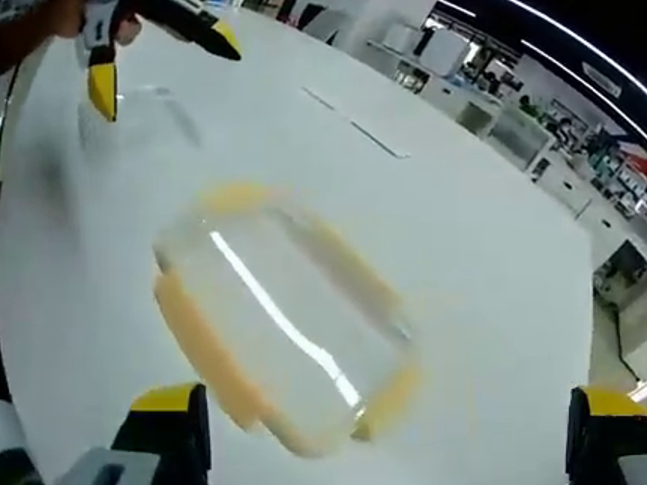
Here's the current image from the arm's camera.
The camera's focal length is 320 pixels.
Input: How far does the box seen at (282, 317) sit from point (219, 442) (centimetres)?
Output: Taking depth into account, point (219, 442) and the box seen at (282, 317) are 10.3cm apart.
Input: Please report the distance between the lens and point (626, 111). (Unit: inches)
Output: Seen from the camera, point (626, 111) lies at a depth of 131.7in.
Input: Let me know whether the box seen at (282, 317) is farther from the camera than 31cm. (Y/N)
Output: N
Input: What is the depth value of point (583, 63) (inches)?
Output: In camera coordinates, point (583, 63) has a depth of 143.4in.
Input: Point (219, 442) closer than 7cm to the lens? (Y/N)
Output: N
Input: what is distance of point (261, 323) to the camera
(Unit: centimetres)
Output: The z-distance from the camera to point (261, 323) is 22.0cm.
